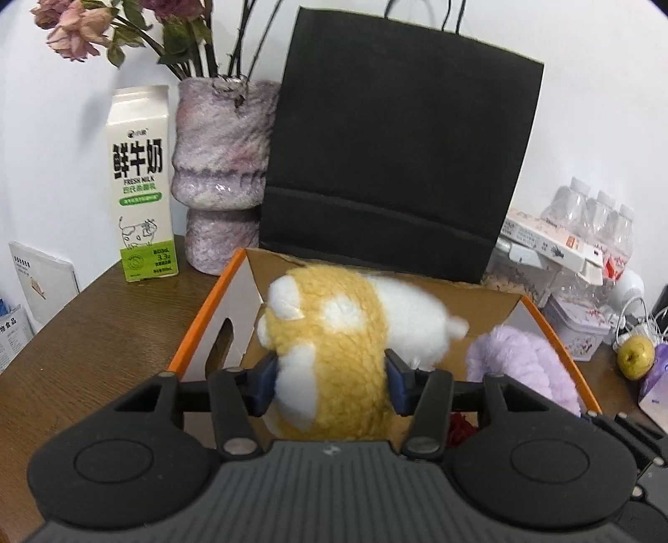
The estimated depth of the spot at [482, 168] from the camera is 0.271 meters.
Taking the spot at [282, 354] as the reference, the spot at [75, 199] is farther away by 0.368 meters.
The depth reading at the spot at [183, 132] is 0.285 meters.
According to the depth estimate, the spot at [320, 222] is 0.330 meters from the camera.
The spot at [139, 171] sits 0.281 meters from the camera.
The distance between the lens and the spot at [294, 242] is 0.345 meters.
